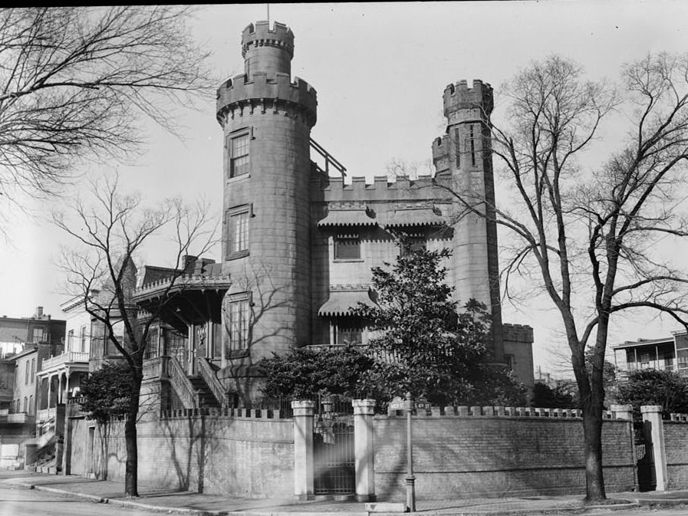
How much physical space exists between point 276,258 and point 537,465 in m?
14.1

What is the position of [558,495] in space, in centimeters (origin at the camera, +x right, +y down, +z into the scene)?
(709, 785, 2623)

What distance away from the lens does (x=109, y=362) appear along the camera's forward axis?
3856 centimetres

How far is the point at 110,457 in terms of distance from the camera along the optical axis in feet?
109

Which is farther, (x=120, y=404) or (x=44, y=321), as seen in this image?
(x=44, y=321)

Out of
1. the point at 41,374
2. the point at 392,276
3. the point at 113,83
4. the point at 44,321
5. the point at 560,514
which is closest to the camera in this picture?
the point at 113,83

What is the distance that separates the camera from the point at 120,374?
113 ft

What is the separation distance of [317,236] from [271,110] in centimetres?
604

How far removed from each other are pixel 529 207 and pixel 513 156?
162 cm

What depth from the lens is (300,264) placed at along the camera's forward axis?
114ft

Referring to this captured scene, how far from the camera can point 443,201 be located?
36.5 metres

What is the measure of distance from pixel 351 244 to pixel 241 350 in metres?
7.06

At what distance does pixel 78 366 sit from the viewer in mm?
52326

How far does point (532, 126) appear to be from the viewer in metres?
24.2

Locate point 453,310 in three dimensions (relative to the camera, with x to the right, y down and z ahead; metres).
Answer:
(4.28, 2.03, 30.97)

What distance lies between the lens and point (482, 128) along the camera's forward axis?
35583 millimetres

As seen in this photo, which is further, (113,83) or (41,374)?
(41,374)

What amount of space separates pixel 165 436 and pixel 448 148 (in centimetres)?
1819

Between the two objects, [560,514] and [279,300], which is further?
[279,300]

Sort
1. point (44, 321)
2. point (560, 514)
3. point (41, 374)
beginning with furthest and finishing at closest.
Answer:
point (44, 321) > point (41, 374) > point (560, 514)

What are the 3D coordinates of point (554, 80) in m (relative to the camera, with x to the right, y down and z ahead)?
(6.24, -5.28, 23.58)

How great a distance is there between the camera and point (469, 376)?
31.2 meters

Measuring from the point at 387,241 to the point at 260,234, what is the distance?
598 centimetres
